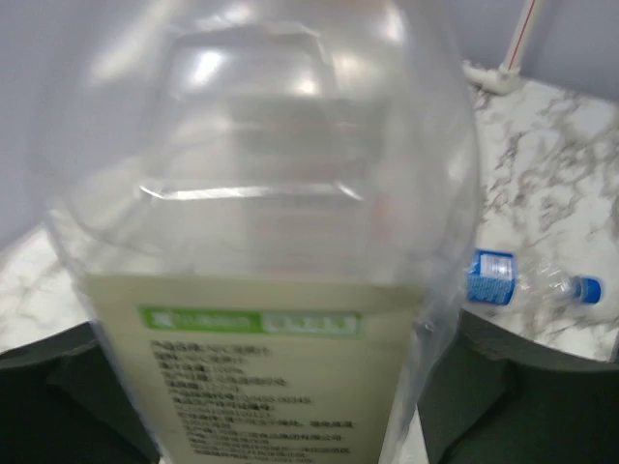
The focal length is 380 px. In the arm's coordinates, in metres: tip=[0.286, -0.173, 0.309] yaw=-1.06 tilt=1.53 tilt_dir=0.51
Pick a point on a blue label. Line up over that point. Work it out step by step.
Blue label: at (493, 275)
Where the gripper would land: (333, 433)
Error right in the image ≈ 0.182 m
Error up in the image ≈ 0.141 m
Image right, in the arm's axes = (cos(yaw), sin(yaw)) = (cos(-1.06), sin(-1.06)) = (0.489, -0.872)
Image up, in the arm's axes = (-sin(yaw), cos(yaw)) = (0.872, 0.489)
Move = error right · image right + error up · image up = 0.182 · (0.489, -0.872) + 0.141 · (0.872, 0.489) = (0.212, -0.090) m
Target = tip + move = (0.286, -0.173) + (0.212, -0.090) = (0.498, -0.263) m
Distance to move = √(0.212² + (-0.090)²) = 0.230 m
Lined up already (within 0.02 m)? 0.230 ≥ 0.02, so no
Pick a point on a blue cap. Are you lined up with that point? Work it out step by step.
Blue cap: at (592, 287)
Where the gripper would land: (333, 433)
Error right in the image ≈ 0.289 m
Error up in the image ≈ 0.129 m
Image right, in the arm's axes = (cos(yaw), sin(yaw)) = (cos(-1.06), sin(-1.06)) = (0.489, -0.872)
Image up, in the arm's axes = (-sin(yaw), cos(yaw)) = (0.872, 0.489)
Move = error right · image right + error up · image up = 0.289 · (0.489, -0.872) + 0.129 · (0.872, 0.489) = (0.254, -0.189) m
Target = tip + move = (0.286, -0.173) + (0.254, -0.189) = (0.540, -0.362) m
Distance to move = √(0.254² + (-0.189)²) = 0.317 m
Lined up (within 0.02 m)? 0.317 ≥ 0.02, so no
